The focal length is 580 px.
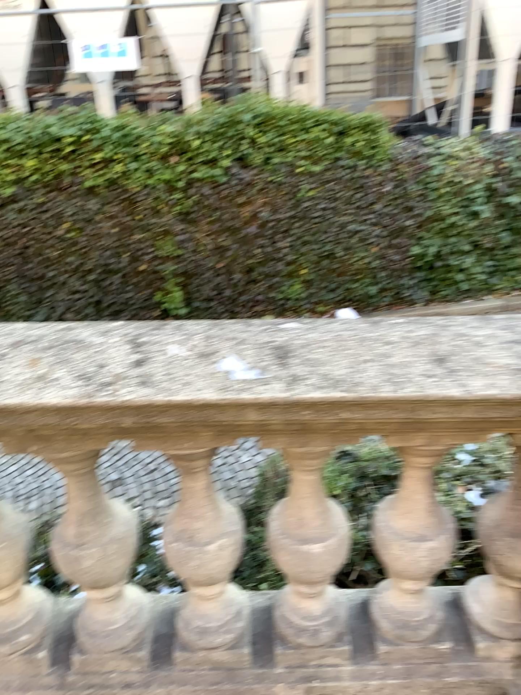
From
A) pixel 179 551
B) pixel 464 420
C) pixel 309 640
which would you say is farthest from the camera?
pixel 309 640

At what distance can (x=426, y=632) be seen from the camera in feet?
4.90

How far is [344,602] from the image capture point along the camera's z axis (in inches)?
62.1

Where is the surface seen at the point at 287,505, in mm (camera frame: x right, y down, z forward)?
(66, 384, 1338)

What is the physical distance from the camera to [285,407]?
1022mm

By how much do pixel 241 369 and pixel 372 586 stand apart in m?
1.22

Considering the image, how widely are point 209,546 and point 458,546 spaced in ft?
2.06

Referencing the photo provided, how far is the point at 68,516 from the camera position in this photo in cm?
133

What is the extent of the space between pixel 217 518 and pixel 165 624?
1.26 ft

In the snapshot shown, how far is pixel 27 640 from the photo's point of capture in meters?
1.46

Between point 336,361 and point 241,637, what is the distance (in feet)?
2.89

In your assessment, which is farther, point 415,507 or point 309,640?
point 309,640

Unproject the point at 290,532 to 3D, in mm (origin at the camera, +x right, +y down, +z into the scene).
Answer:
(73, 451, 1351)

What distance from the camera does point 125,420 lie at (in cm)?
104

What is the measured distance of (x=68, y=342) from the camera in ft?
3.78

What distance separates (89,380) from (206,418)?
221 millimetres

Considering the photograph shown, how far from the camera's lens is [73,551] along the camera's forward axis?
1.33 meters

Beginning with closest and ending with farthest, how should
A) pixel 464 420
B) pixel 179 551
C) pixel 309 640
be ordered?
pixel 464 420 < pixel 179 551 < pixel 309 640

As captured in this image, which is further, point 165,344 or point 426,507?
point 426,507

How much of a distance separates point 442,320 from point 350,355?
27 centimetres

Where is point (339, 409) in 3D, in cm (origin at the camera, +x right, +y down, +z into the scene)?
(14, 13, 103)

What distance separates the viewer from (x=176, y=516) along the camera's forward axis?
1333mm
